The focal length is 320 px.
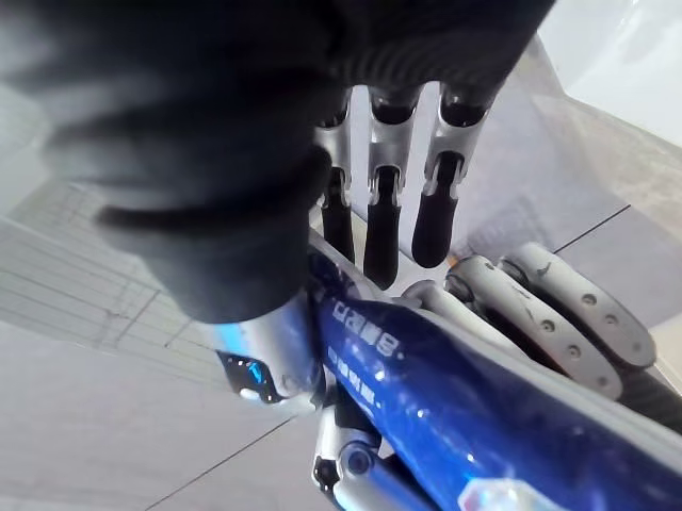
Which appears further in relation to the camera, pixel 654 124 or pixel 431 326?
pixel 654 124

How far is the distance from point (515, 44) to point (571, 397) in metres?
0.08

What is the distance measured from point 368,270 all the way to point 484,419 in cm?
8.9

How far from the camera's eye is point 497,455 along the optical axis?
0.225ft

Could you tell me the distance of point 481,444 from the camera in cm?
7.0

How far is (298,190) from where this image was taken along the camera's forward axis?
0.06 metres

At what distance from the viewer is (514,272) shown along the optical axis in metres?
0.13

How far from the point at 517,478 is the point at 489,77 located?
0.09 metres

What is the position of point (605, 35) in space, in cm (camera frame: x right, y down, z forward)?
(21.5, -18.2, 24.5)

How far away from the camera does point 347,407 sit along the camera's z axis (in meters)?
0.10

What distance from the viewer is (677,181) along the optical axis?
22.2 cm

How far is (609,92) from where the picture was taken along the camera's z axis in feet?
0.86

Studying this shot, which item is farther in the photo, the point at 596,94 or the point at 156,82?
the point at 596,94

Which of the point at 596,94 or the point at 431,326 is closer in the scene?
the point at 431,326

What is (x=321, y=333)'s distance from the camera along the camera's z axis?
0.310ft

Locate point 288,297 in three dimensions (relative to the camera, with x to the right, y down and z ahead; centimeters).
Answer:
(-1.1, 0.8, 8.1)

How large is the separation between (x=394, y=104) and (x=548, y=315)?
95 millimetres
